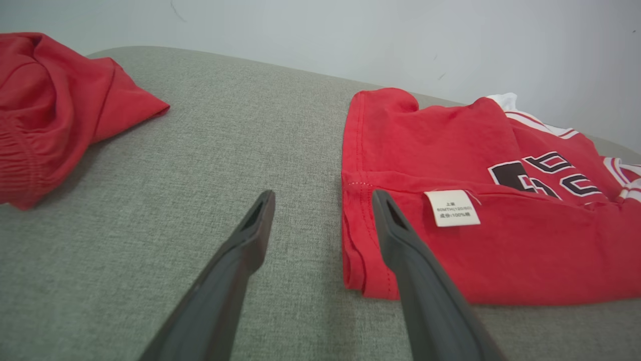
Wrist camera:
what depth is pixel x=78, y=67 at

171 millimetres

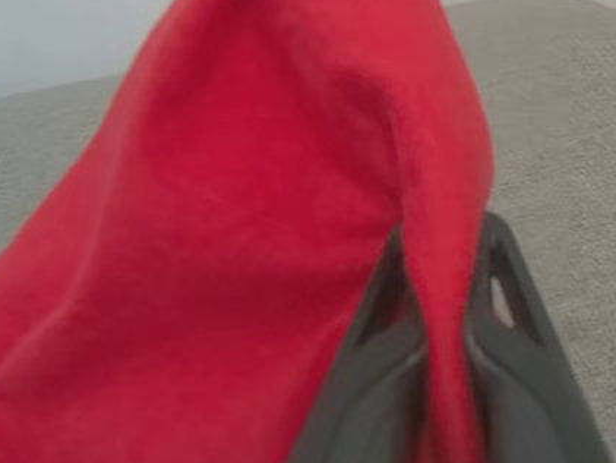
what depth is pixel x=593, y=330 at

208 millimetres

